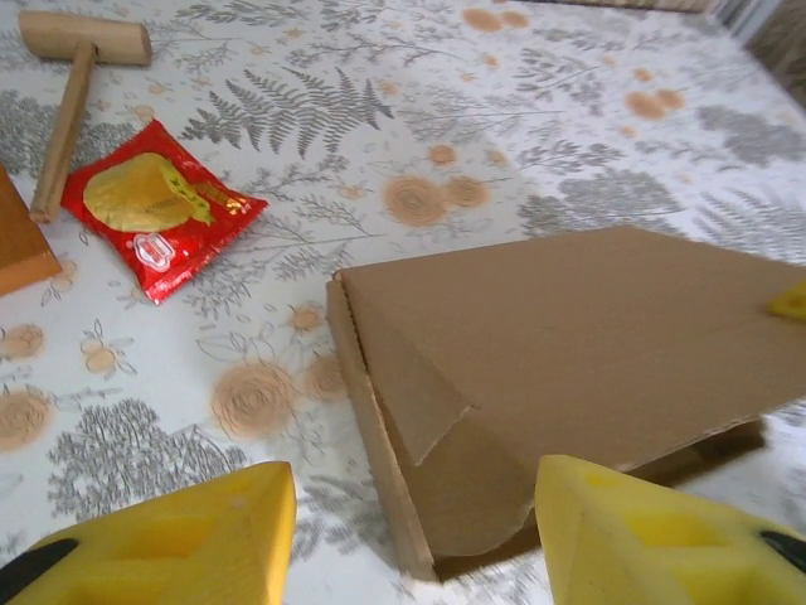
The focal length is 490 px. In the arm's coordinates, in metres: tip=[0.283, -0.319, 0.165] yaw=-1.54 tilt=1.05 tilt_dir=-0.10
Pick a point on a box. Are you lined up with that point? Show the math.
Box: at (622, 347)
Going straight down, the gripper lands at: (342, 565)
Offset right in the image ~ 0.083 m
Offset up in the image ~ 0.056 m
Image right, in the arm's axes = (cos(yaw), sin(yaw)) = (cos(-1.54), sin(-1.54)) = (0.031, -1.000)
Image up, in the arm's axes = (-sin(yaw), cos(yaw)) = (1.000, 0.031)
Move = offset right * image right + offset up * image up = 0.083 * (0.031, -1.000) + 0.056 * (1.000, 0.031) = (0.059, -0.081) m
Goal = tip + move = (0.283, -0.319) + (0.059, -0.081) = (0.342, -0.400) m
Length of the move = sqrt(0.059**2 + (-0.081)**2) = 0.100 m
Lined up (within 0.02 m)? 0.100 >= 0.02, so no
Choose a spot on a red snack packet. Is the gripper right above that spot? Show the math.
Red snack packet: at (146, 198)
Going straight down, the gripper lands at: (342, 565)
Offset right in the image ~ -0.125 m
Offset up in the image ~ 0.180 m
Image right, in the arm's axes = (cos(yaw), sin(yaw)) = (cos(-1.54), sin(-1.54)) = (0.031, -1.000)
Image up, in the arm's axes = (-sin(yaw), cos(yaw)) = (1.000, 0.031)
Move = offset right * image right + offset up * image up = -0.125 * (0.031, -1.000) + 0.180 * (1.000, 0.031) = (0.176, 0.131) m
Goal = tip + move = (0.283, -0.319) + (0.176, 0.131) = (0.459, -0.188) m
Length of the move = sqrt(0.176**2 + 0.131**2) = 0.219 m
Lined up (within 0.02 m)? 0.219 >= 0.02, so no
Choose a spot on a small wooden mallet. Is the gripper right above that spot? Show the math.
Small wooden mallet: at (85, 40)
Going straight down, the gripper lands at: (342, 565)
Offset right in the image ~ -0.196 m
Offset up in the image ~ 0.306 m
Image right, in the arm's axes = (cos(yaw), sin(yaw)) = (cos(-1.54), sin(-1.54)) = (0.031, -1.000)
Image up, in the arm's axes = (-sin(yaw), cos(yaw)) = (1.000, 0.031)
Move = offset right * image right + offset up * image up = -0.196 * (0.031, -1.000) + 0.306 * (1.000, 0.031) = (0.300, 0.205) m
Goal = tip + move = (0.283, -0.319) + (0.300, 0.205) = (0.583, -0.114) m
Length of the move = sqrt(0.300**2 + 0.205**2) = 0.363 m
Lined up (within 0.02 m)? 0.363 >= 0.02, so no
